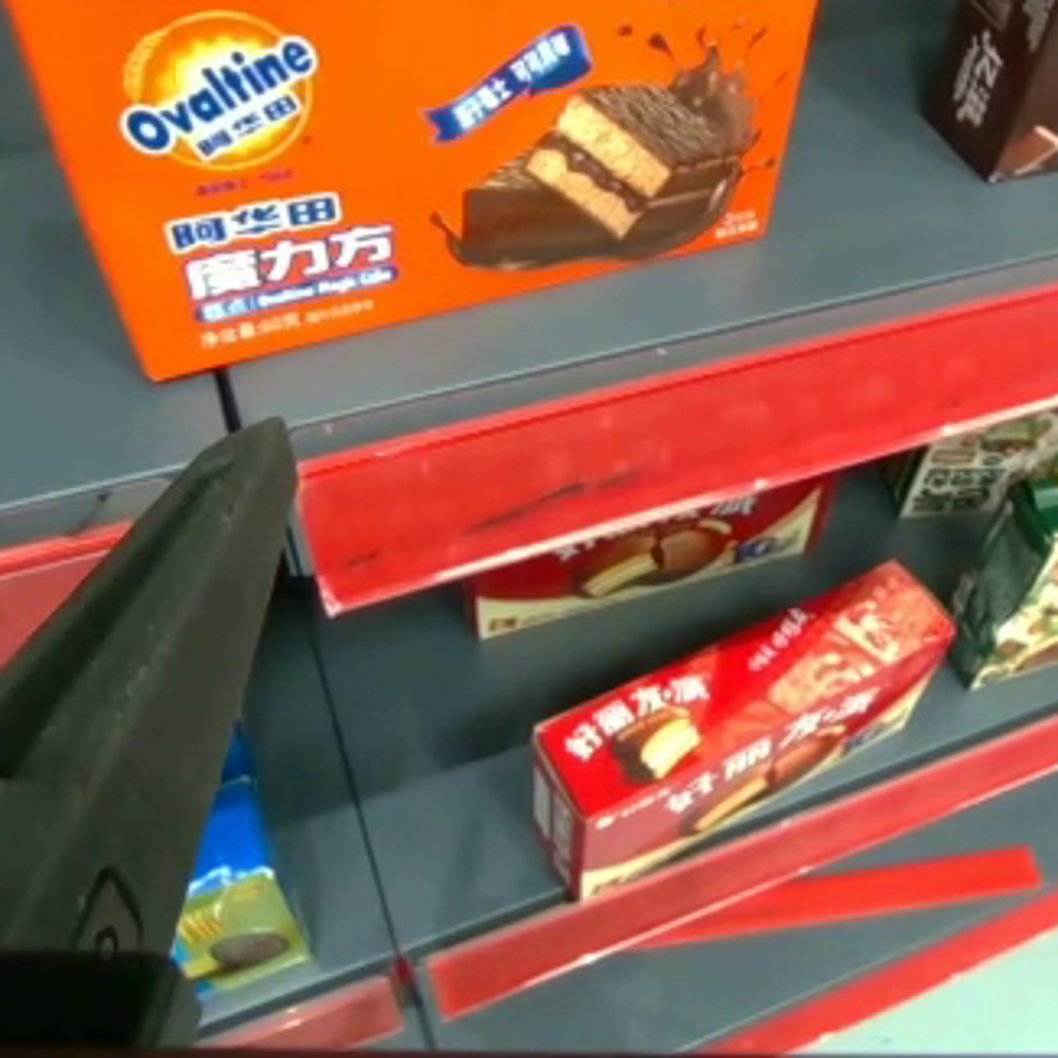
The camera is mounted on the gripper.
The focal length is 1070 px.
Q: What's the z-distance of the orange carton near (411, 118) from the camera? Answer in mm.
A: I'd estimate 232 mm.
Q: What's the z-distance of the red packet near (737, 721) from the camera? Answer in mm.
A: I'd estimate 526 mm.
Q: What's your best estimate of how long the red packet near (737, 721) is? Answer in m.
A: I'd guess 0.24 m.
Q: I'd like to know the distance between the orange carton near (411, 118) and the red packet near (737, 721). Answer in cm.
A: Just about 37 cm.
